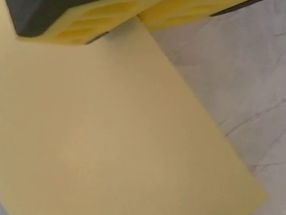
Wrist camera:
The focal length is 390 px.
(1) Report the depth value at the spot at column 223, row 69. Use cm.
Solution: 13.9 centimetres
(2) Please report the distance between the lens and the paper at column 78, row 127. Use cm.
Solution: 15.4 centimetres
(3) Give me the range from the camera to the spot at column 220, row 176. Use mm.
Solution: 137 millimetres
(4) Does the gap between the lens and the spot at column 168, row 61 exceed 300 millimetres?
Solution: no
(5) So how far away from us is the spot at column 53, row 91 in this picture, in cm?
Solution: 15.8 centimetres
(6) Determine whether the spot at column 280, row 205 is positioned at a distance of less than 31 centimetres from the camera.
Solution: yes
